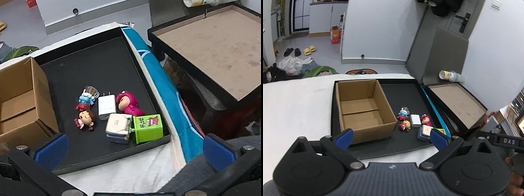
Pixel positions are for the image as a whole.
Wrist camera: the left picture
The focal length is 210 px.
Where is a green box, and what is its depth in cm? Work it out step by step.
Pixel: (147, 128)
Edge pixels: (145, 115), (149, 141)
Size in pixels = sqrt((149 - 145)^2 + (141 - 115)^2) = 26 px
Real size: about 4.9 cm
Distance from the camera = focal length * real size / size in pixels = 210 * 4.9 / 26 = 39.6 cm
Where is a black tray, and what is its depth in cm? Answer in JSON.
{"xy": [89, 64], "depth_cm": 55.3}
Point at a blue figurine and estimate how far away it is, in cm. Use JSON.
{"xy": [86, 99], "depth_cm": 45.2}
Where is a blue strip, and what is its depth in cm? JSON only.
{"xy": [163, 90], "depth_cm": 46.0}
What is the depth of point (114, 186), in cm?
33.8
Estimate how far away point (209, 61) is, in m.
0.54
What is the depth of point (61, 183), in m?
0.06
